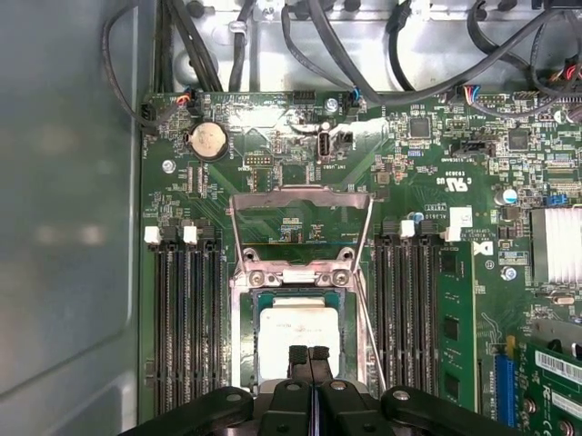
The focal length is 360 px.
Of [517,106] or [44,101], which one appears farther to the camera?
[517,106]

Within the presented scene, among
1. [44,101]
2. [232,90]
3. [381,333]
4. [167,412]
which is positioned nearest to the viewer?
[167,412]

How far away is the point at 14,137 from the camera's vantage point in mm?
113

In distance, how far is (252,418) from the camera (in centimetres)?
10.2

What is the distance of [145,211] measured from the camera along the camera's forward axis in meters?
0.206

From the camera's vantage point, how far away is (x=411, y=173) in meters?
0.209

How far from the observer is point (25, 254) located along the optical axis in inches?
4.68

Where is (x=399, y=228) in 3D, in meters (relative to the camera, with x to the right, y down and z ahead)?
(0.060, 0.003, 0.195)

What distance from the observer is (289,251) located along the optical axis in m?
0.205

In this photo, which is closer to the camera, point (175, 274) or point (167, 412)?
point (167, 412)

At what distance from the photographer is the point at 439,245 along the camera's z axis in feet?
0.644

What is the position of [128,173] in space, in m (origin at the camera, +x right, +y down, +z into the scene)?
(-0.088, -0.026, 0.198)

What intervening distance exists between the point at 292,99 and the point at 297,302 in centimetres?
11.7

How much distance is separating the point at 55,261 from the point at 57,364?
0.130 feet

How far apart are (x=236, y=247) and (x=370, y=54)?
146mm

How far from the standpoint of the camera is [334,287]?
0.657ft

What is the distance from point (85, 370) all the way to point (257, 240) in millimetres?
102
